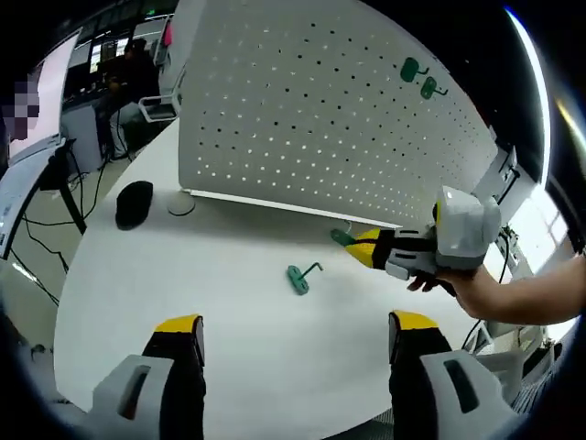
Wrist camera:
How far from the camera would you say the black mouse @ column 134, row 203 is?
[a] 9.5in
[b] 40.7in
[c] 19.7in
a

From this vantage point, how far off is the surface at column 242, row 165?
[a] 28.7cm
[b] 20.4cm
a

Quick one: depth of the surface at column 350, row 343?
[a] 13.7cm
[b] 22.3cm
b

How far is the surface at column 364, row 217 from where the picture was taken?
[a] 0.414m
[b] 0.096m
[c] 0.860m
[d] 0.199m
a

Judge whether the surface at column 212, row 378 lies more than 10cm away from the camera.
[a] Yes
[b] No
a

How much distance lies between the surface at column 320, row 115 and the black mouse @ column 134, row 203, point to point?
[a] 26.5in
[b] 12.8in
b

